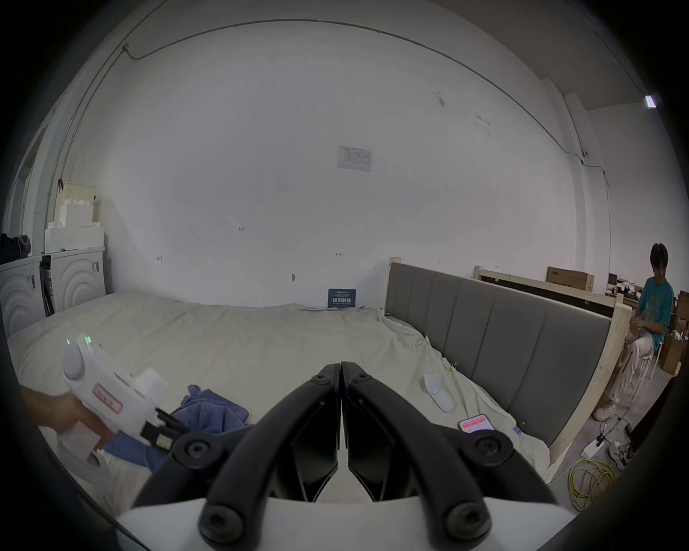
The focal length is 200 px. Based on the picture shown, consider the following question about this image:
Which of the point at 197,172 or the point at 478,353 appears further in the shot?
the point at 197,172

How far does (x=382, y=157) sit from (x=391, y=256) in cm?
68.6

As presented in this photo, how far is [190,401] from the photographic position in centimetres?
33.8

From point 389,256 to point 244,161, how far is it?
113.2cm

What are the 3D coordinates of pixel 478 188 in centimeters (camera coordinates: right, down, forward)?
(114.5, -74.7, 139.9)

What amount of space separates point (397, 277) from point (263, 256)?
0.799 m

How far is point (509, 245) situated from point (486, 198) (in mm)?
542

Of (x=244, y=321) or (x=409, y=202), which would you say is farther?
(x=409, y=202)

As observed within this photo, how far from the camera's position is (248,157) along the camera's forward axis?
1.053 m

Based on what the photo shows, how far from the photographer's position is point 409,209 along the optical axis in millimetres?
1306

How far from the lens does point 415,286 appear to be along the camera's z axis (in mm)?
905

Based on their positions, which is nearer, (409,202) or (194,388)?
(194,388)

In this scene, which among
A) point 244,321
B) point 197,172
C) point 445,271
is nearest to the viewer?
point 244,321

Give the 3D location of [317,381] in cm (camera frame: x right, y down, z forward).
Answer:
(-1.3, 4.8, 8.4)

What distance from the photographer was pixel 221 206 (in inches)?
42.25

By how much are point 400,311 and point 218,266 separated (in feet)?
3.662

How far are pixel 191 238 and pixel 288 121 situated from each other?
38.89 inches

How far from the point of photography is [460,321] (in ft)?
1.884

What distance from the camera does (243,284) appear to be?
1.170 metres

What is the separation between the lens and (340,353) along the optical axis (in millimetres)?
680

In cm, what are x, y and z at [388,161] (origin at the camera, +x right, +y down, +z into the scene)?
(29.5, -78.1, 122.7)

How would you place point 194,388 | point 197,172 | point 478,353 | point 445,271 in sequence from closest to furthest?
point 194,388
point 478,353
point 197,172
point 445,271

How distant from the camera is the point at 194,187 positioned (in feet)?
3.307
